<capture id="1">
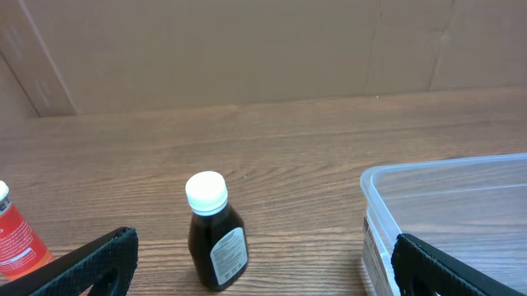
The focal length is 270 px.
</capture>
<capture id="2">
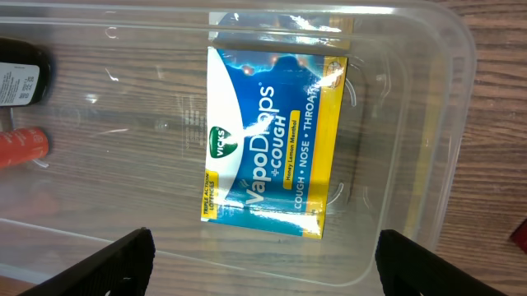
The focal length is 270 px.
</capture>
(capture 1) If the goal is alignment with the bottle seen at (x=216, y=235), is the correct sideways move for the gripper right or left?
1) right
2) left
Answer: 2) left
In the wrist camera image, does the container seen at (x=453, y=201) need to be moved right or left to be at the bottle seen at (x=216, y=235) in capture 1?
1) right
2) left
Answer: 2) left
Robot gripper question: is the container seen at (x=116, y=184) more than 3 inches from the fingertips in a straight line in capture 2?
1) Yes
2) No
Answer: 1) Yes
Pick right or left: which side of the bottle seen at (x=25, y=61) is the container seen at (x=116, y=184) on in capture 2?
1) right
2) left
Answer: 1) right
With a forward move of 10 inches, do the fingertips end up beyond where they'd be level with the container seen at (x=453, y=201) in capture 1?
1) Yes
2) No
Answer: 1) Yes
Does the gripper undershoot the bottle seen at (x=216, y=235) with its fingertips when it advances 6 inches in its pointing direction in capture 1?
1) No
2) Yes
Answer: 1) No
